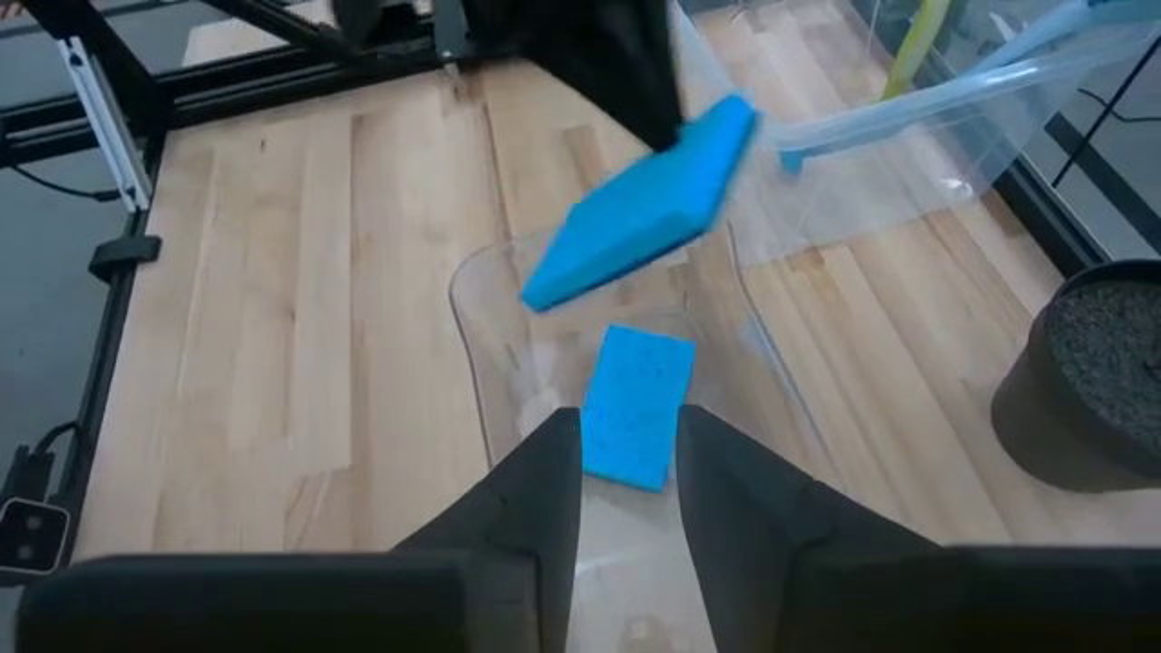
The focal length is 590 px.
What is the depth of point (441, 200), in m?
0.519
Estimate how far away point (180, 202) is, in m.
0.554
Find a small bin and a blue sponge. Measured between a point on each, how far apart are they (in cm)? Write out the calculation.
Small bin: pixel (639, 608), depth ≈ 34.2 cm
Blue sponge: pixel (639, 383), depth ≈ 39.1 cm
Offset in the image plane ≈ 12.7 cm
Depth offset = 39.1 − 34.2 = 4.9 cm
Distance = √(offset in the image plane² + depth offset²) = √(12.7² + 4.9²) = 13.6 cm
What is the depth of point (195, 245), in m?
0.523
